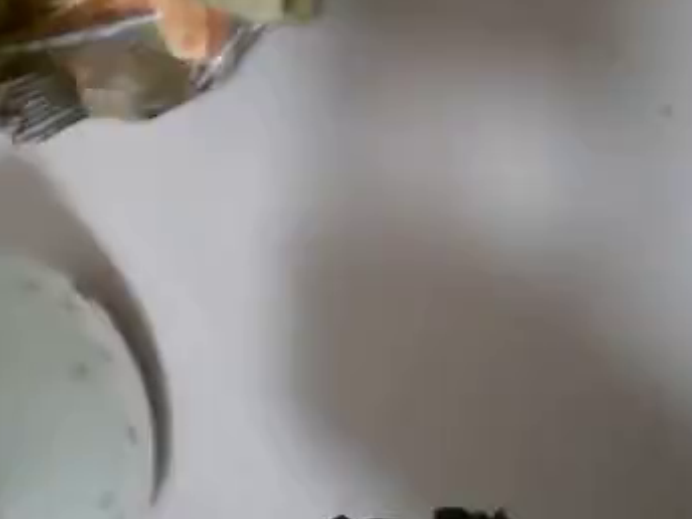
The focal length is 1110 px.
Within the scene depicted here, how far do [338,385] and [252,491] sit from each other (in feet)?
0.158

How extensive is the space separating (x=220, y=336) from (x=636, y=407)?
99 millimetres

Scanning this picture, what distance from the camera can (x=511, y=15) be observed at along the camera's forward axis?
0.488ft

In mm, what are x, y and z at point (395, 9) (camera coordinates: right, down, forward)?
(7, -38, 164)

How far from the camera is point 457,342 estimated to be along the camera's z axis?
176mm

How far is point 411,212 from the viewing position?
175 millimetres

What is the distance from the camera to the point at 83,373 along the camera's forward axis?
21.7cm

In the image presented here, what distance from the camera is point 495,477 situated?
178mm

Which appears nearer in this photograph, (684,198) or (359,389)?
(684,198)

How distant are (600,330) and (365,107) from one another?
0.172ft

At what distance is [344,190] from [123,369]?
0.077 metres

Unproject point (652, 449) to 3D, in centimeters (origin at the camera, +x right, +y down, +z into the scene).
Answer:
(4.4, 2.8, 15.3)

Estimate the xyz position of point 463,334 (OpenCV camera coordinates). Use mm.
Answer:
(18, 12, 174)

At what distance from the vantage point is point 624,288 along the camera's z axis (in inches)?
5.86

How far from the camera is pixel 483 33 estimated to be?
0.153 meters

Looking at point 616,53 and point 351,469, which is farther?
point 351,469

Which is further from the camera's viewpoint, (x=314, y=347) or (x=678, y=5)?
(x=314, y=347)

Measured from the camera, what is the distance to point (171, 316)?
9.34 inches

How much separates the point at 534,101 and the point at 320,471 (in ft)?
0.311

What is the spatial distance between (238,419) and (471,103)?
0.325 ft

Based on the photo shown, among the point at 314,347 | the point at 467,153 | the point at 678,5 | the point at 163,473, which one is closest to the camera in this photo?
the point at 678,5

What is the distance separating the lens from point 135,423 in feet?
0.763

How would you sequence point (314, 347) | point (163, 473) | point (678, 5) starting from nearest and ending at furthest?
point (678, 5), point (314, 347), point (163, 473)
